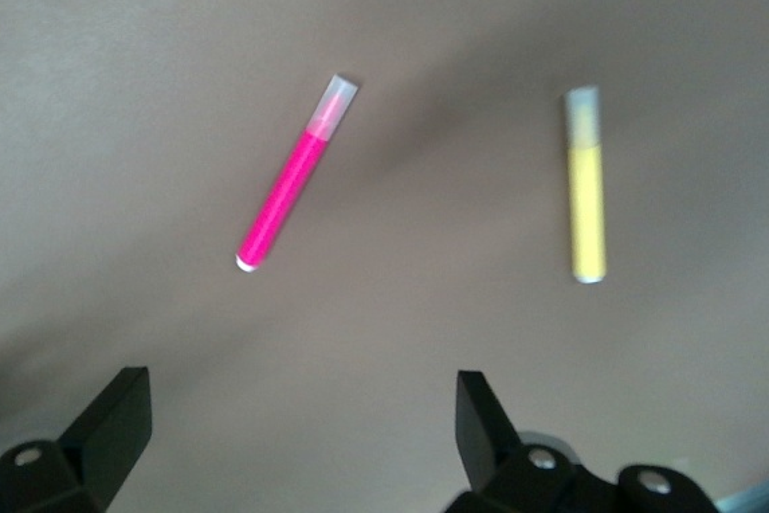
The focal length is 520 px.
Suppose the image is mirrored across its horizontal midline. Is the yellow pen at <583, 100> then right or left of centre?

right

From the camera's view, the space between the yellow pen at <583, 100> and the slim magenta-pink marker pen at <334, 102> lies on which side of the slim magenta-pink marker pen at <334, 102>, right or left?

right

